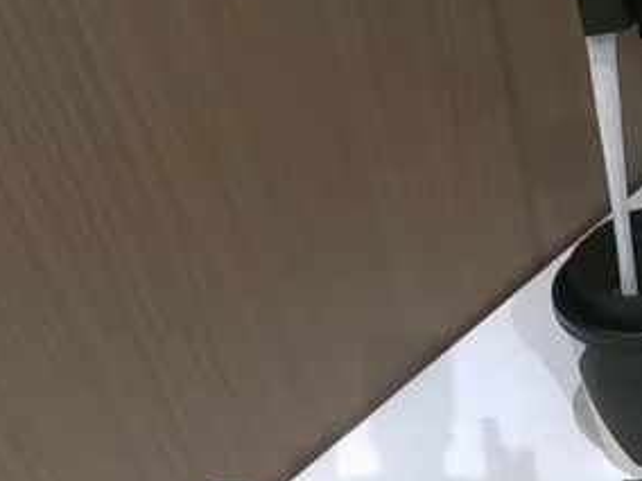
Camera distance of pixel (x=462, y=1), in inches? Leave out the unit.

19.6

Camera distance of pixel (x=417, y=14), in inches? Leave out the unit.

18.8

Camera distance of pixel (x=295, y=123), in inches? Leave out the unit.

17.3

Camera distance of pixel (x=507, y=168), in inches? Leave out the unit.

21.7

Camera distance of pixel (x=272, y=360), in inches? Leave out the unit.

18.1

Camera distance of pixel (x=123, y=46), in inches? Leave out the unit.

14.8

